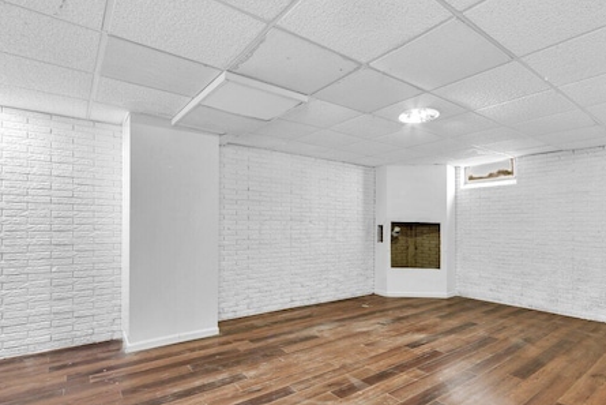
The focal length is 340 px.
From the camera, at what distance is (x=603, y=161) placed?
453cm

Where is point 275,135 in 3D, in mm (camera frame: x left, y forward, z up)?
(329, 4743, 877)

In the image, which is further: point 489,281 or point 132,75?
point 489,281

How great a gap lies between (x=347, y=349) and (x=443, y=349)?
1058 millimetres

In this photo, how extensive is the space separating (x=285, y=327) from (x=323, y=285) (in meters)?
1.68

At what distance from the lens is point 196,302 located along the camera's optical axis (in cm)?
419

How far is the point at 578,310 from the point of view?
4.60m

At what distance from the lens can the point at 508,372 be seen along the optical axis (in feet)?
9.31

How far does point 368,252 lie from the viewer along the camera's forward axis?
6.72m

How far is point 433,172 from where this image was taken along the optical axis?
253 inches

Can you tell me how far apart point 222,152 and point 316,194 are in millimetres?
1786

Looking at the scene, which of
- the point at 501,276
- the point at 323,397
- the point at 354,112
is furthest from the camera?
the point at 501,276

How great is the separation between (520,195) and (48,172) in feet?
21.9

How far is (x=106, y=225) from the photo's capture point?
4311mm

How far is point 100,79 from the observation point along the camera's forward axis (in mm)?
3116

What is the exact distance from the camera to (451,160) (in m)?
5.96

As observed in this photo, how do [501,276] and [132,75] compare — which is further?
[501,276]

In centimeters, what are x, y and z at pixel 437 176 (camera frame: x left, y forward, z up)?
(-268, 641, 49)

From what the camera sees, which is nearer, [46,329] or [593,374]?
[593,374]

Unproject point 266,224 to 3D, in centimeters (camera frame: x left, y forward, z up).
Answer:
(55, 550, -38)

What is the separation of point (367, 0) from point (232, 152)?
3668mm

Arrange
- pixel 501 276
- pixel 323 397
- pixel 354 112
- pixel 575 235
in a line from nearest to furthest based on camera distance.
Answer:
pixel 323 397 → pixel 354 112 → pixel 575 235 → pixel 501 276

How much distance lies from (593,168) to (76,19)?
20.3 feet
